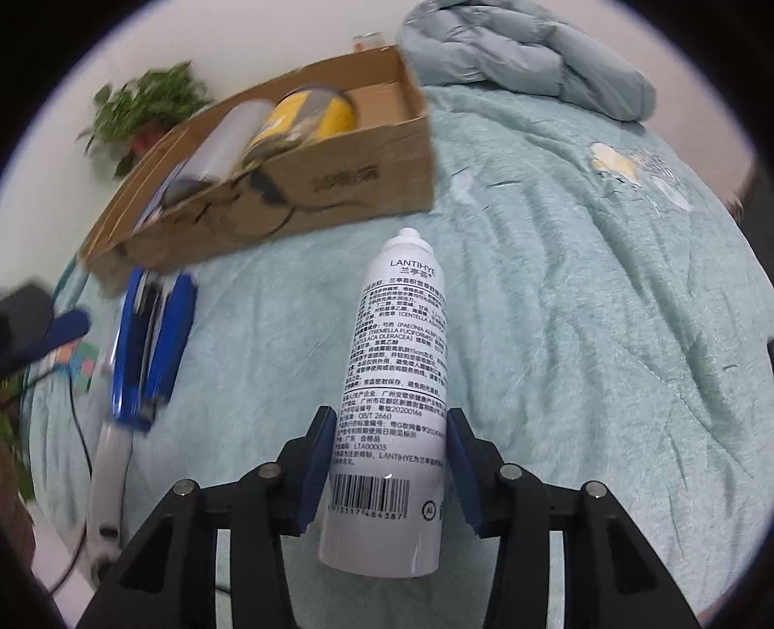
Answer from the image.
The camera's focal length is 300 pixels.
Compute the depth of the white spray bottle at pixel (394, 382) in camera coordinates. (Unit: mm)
Approximately 111 millimeters.

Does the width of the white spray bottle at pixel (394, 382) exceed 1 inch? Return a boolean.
true

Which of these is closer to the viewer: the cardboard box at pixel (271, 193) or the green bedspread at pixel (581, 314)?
Going with the green bedspread.

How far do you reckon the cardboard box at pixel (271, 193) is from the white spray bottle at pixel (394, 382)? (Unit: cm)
About 16.0 centimeters, straight-line.

